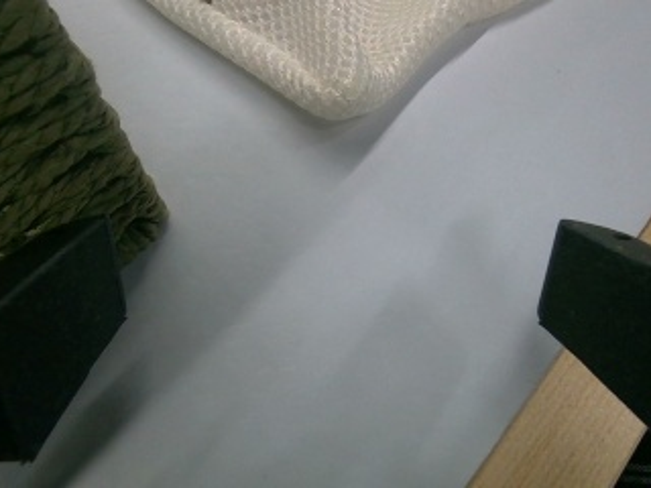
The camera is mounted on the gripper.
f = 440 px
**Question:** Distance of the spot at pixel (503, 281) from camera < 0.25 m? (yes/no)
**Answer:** yes

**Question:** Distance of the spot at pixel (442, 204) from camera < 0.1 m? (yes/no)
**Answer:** no

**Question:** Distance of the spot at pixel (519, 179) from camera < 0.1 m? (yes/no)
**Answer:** no

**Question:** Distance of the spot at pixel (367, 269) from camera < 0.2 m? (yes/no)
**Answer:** yes

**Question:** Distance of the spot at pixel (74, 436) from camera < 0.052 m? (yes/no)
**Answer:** no

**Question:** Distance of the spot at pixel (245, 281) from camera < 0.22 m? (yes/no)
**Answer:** yes

